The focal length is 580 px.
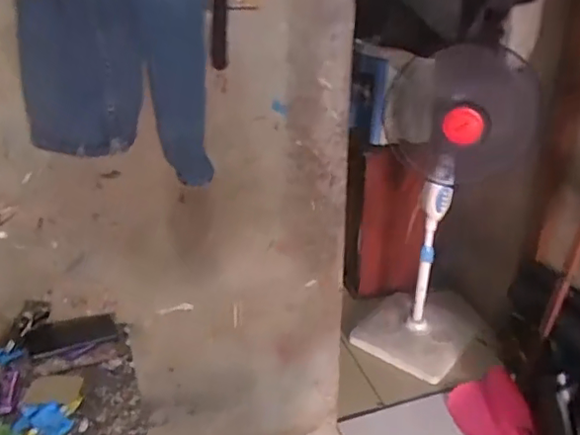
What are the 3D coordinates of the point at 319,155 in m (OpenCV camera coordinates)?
(0.060, -0.125, 1.173)

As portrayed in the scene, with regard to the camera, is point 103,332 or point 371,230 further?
point 371,230

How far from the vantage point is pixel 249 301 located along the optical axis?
1309 mm

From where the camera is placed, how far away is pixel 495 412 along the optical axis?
165.3 cm

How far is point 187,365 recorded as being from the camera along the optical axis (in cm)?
132.5

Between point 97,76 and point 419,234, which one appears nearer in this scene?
point 97,76

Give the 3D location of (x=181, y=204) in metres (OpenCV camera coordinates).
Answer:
(-0.213, -0.026, 1.137)

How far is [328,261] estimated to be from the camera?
131.5 cm

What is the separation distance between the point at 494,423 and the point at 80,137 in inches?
54.68

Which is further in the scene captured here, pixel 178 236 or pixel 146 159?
pixel 178 236

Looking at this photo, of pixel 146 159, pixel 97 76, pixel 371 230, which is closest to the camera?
pixel 97 76

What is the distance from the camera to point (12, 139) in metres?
0.99

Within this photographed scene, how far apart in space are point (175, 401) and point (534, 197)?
3.925 feet

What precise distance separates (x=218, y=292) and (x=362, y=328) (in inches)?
31.01

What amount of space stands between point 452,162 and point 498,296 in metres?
0.63

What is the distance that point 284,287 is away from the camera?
131.9 centimetres

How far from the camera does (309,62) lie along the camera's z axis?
106.1 cm

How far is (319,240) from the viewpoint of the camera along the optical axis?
127.6cm

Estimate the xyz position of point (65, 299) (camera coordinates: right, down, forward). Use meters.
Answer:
(-0.447, 0.163, 1.160)

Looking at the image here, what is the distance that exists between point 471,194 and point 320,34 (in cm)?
89.1

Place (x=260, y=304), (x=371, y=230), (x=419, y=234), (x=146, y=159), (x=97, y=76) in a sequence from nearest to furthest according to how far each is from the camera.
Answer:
(x=97, y=76) → (x=146, y=159) → (x=260, y=304) → (x=419, y=234) → (x=371, y=230)

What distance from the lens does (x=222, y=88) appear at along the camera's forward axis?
104.1 cm

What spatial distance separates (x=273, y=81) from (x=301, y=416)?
0.89 meters
